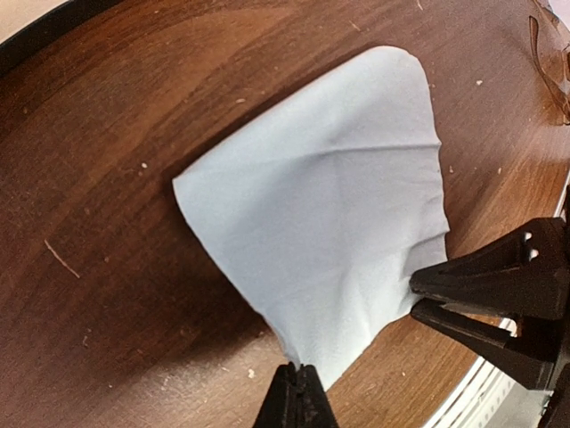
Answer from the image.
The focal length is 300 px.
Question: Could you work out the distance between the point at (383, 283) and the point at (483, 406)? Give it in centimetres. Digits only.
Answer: 22.3

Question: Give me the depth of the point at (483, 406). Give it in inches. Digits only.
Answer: 8.5

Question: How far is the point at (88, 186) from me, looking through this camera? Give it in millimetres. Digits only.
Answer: 86

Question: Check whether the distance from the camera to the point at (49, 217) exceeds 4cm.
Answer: yes

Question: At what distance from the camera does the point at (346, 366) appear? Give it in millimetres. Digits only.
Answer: 138

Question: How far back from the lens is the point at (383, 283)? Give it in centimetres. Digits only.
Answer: 13.8

